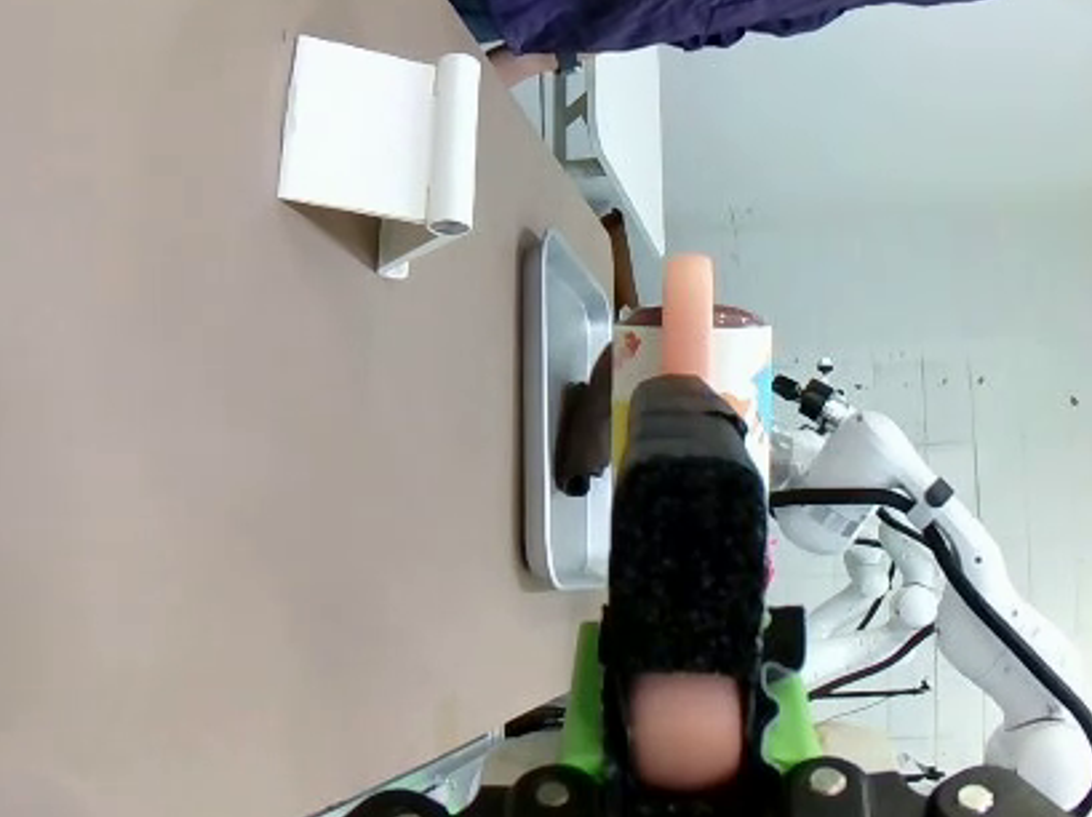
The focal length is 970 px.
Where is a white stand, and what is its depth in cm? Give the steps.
Location: (380, 132)
Endpoints: (284, 150), (472, 170)
Span in the image = sqrt((472 - 284)^2 + (170 - 150)^2) = 189 px
Physical span ≈ 10.8 cm
Depth = focal length * physical span / span in the image = 970 * 10.8 / 189 = 55.4 cm
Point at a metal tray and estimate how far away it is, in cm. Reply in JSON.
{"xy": [551, 554], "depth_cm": 88.2}
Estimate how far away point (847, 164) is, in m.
3.518
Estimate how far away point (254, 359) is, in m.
0.470
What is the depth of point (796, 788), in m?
0.094
